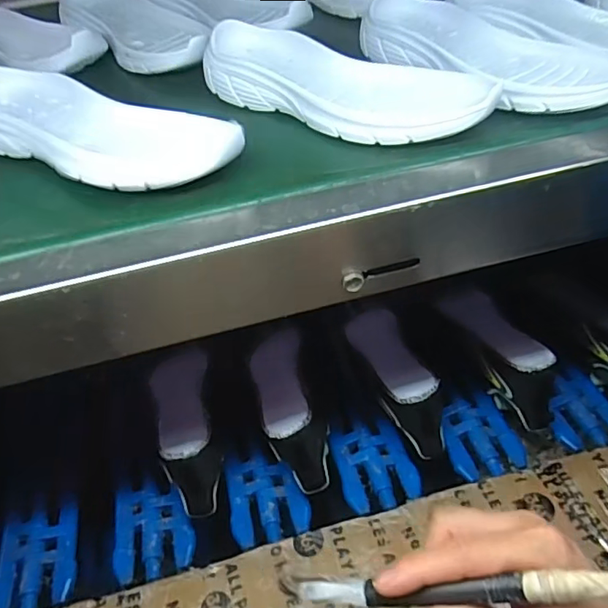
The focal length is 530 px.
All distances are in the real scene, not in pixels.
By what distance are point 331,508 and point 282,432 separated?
0.13 m

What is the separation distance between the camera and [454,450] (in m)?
0.69

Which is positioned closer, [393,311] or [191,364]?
[191,364]

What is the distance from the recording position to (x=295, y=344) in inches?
29.14

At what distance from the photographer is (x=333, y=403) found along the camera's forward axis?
2.390 feet

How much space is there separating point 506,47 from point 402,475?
1.621 ft

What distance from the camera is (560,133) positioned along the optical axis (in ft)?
1.34

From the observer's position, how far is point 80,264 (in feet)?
1.15

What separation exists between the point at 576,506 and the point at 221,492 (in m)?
0.41

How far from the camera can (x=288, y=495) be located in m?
0.66

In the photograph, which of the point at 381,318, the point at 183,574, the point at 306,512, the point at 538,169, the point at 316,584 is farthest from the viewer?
the point at 381,318

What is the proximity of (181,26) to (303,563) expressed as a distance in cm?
61.2

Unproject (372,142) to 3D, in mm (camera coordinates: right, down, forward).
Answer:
(53, -126, 417)

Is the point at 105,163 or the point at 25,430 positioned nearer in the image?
the point at 105,163

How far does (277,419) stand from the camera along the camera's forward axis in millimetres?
630

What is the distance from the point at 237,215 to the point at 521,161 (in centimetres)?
21.0

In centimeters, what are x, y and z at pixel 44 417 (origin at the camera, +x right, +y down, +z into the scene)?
(-40.2, 17.6, 82.8)

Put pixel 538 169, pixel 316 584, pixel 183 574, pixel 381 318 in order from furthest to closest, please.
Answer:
pixel 381 318, pixel 183 574, pixel 538 169, pixel 316 584

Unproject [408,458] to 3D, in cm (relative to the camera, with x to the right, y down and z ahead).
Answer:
(13.4, 19.9, 68.8)

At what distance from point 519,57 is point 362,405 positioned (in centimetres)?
45.6

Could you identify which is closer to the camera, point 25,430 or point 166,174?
point 166,174

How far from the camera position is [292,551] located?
1.892 feet

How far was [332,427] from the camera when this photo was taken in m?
0.71
